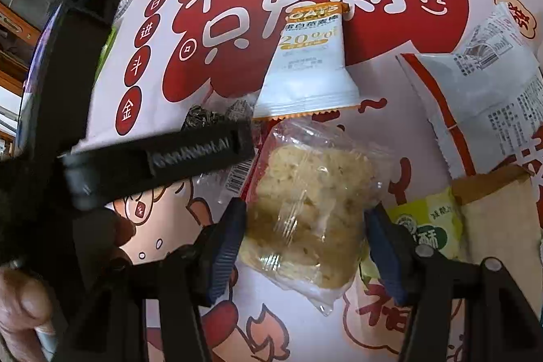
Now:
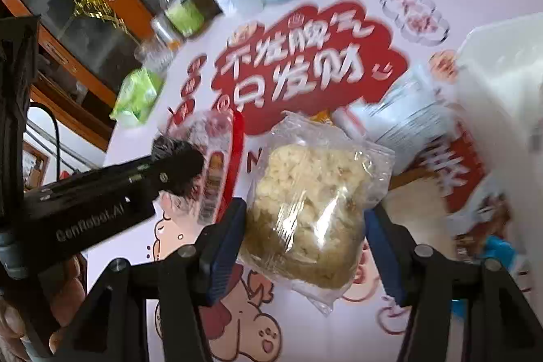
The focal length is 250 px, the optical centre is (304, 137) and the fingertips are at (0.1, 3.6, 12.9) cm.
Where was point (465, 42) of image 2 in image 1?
out of view
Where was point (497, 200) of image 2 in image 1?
out of view
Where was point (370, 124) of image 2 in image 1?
[462, 89]
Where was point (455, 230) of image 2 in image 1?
out of view
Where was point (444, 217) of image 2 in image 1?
[541, 239]
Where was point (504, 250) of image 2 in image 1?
out of view
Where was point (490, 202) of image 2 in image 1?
out of view
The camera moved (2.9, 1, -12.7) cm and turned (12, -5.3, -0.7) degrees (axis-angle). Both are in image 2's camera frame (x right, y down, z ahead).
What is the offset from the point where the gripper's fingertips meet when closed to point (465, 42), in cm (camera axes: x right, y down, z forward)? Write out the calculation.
In image 1: out of view, so can't triangulate
Depth by eye ≈ 19.7 cm
Right of the camera ≈ 16.0 cm
Down from the camera ≈ -9.4 cm
Offset = (right, down, depth) − fingertips = (16.0, -9.4, 19.7) − (0.1, 3.6, 12.9) = (15.9, -13.0, 6.8) cm
Would the fingertips close on that exact spot? no
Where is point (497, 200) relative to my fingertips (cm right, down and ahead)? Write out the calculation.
In image 1: out of view, so can't triangulate
Depth by eye ≈ 17.9 cm
Right of the camera ≈ 18.4 cm
Down from the camera ≈ 6.0 cm
Offset = (right, down, depth) − fingertips = (18.4, 6.0, 17.9) − (0.1, 3.6, 12.9) = (18.3, 2.4, 5.0) cm
Would the fingertips close on that exact spot? no
